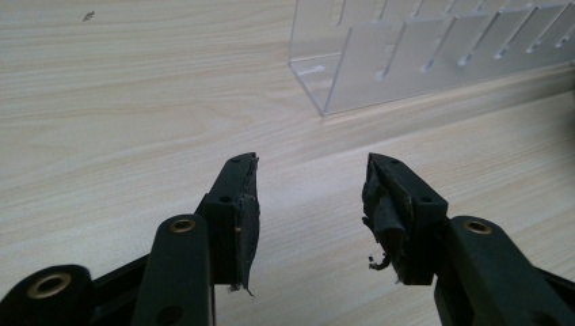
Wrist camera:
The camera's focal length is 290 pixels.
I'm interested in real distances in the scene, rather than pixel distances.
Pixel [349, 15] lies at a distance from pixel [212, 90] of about 119 mm.
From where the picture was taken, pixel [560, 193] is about 198 mm away.
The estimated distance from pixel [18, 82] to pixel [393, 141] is 258 mm.
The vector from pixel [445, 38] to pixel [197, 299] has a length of 209 mm.
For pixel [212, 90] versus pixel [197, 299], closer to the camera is pixel [197, 299].
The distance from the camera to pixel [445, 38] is 189 mm.
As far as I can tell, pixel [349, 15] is 225 mm from the camera.
